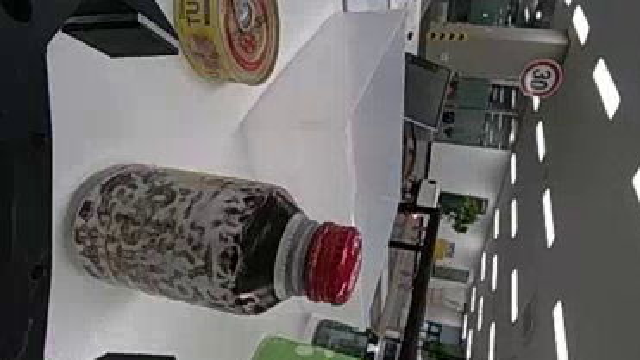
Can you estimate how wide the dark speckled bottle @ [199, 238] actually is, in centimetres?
6.0 centimetres
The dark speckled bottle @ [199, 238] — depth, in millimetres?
159 millimetres
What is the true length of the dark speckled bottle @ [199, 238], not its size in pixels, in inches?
5.4 inches
